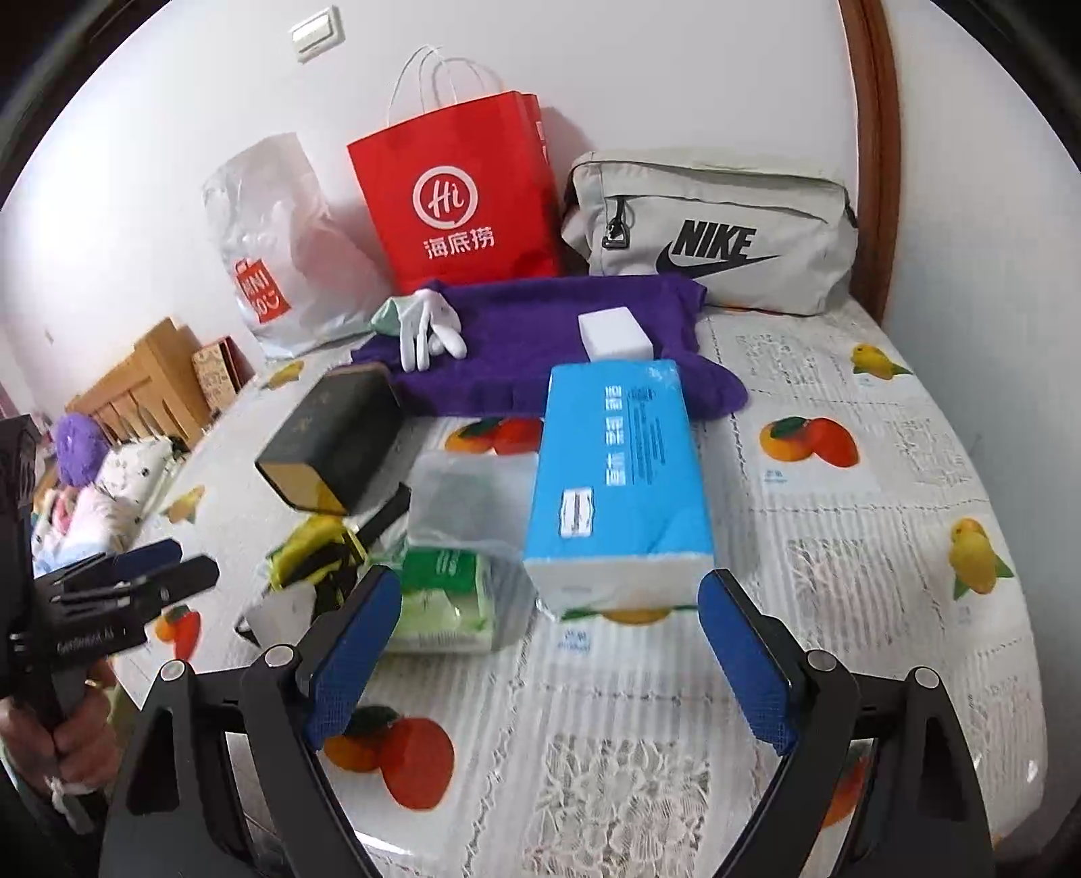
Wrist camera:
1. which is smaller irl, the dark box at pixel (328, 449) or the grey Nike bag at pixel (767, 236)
The dark box
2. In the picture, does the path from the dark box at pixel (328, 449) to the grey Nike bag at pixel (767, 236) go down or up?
Up
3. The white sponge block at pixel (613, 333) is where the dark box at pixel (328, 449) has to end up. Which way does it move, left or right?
Right
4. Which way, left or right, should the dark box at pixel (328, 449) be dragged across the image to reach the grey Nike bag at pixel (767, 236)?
Right
